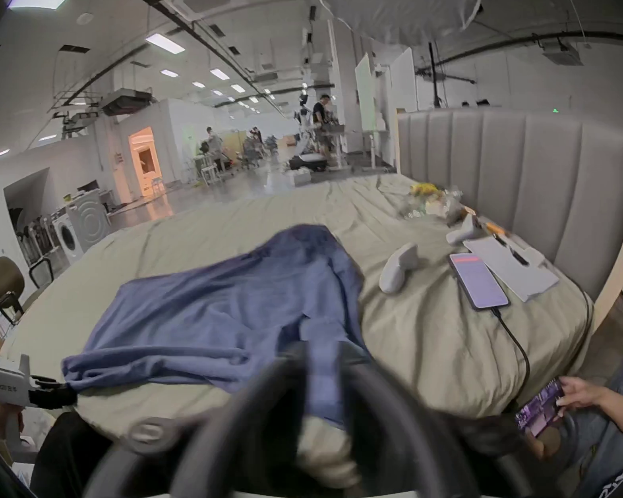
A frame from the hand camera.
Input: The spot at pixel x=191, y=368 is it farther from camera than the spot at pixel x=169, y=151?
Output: no
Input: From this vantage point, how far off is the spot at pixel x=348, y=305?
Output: 36.5 cm
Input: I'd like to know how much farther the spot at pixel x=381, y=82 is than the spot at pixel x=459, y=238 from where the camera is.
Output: 265.7 cm
